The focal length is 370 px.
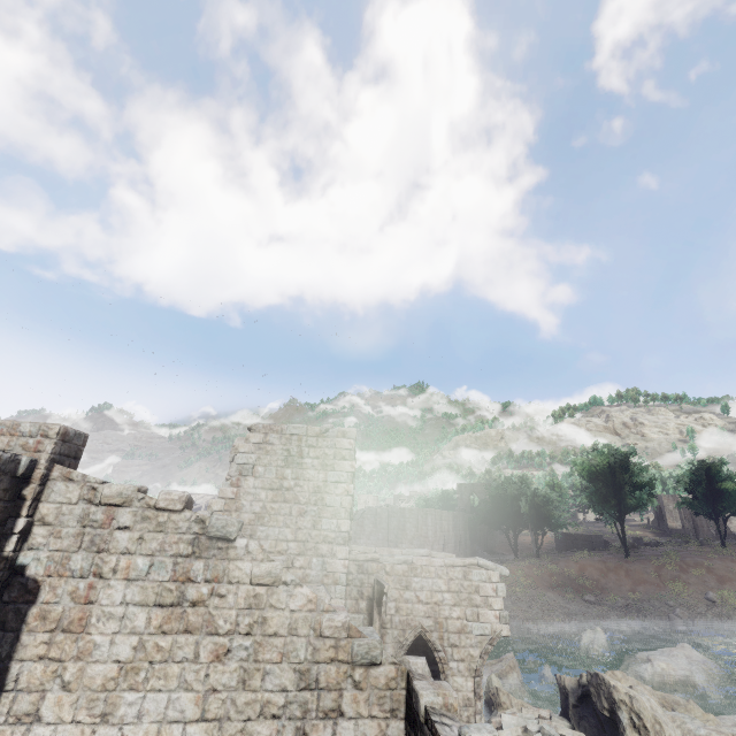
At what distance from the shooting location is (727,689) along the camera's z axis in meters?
20.8

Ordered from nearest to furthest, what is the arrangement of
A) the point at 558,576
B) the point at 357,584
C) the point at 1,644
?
the point at 1,644 < the point at 357,584 < the point at 558,576

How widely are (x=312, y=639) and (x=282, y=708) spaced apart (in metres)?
1.28

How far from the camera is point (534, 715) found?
1312 cm

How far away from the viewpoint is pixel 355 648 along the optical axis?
8.17 metres

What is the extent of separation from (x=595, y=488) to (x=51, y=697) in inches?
1894

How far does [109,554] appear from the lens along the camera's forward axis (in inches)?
315

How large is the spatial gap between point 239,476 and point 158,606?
6058 millimetres

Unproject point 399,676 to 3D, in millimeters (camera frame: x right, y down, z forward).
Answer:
(707, 6903, 8227)

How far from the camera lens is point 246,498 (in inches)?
532

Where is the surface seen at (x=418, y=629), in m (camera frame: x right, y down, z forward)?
(1.78, 9.32, 13.11)

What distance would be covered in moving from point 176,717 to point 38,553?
438 cm

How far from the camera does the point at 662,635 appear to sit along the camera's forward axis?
29.3 meters

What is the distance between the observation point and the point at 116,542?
26.6ft

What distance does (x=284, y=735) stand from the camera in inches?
294

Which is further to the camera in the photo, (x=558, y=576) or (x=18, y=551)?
(x=558, y=576)

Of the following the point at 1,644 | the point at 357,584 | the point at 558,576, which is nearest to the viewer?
the point at 1,644

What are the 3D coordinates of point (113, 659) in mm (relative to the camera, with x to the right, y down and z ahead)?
(-5102, 5839, 7371)

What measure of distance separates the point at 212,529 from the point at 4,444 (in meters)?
4.94

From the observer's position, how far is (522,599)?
35.2 meters

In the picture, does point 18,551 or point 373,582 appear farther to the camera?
point 373,582

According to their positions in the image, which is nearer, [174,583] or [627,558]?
[174,583]

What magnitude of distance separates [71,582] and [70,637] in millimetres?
1002
